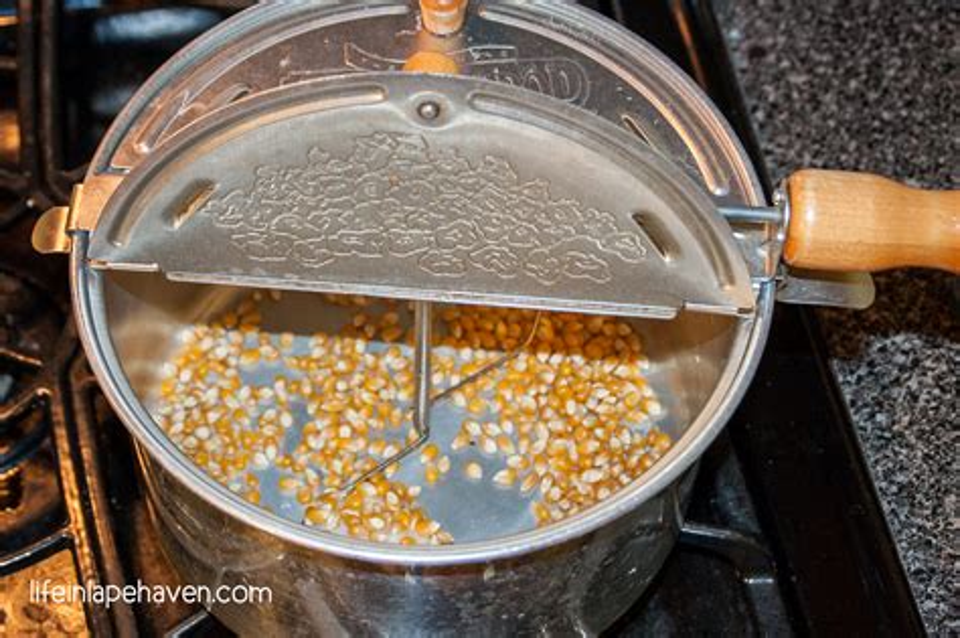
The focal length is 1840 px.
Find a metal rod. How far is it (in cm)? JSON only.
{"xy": [422, 365], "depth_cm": 72.8}
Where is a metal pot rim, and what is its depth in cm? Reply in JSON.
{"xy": [381, 549], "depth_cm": 57.6}
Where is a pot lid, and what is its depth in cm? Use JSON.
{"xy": [424, 201], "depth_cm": 62.4}
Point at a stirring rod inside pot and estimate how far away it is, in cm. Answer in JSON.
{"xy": [426, 387], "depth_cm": 73.8}
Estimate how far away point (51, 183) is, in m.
0.746
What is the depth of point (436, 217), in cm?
62.5
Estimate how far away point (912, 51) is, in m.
0.816
